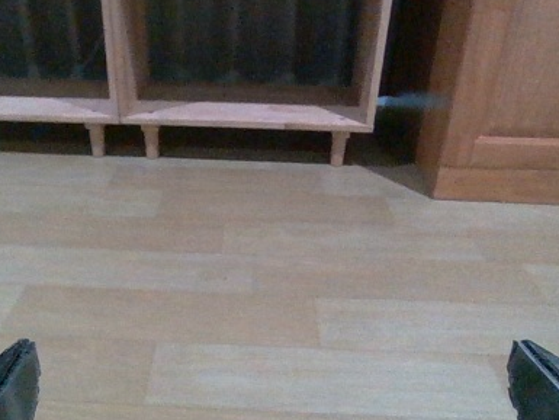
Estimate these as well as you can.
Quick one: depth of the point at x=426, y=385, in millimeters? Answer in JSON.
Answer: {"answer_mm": 817}
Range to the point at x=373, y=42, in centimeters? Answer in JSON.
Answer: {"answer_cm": 128.6}
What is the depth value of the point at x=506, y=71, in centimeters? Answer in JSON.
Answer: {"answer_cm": 116.2}
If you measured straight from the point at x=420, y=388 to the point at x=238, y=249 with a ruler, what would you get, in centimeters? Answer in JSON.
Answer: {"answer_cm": 41.1}
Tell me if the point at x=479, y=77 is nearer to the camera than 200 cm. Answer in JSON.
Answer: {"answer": true}
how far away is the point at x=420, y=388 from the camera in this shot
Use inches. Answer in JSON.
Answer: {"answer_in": 31.9}
